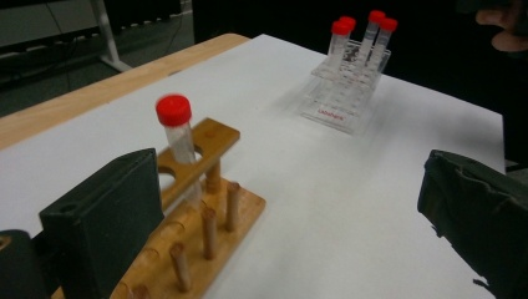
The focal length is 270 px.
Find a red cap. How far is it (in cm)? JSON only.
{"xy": [173, 105], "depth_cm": 16.5}
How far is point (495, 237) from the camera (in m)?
0.063
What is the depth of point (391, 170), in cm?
33.5
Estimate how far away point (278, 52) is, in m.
0.570
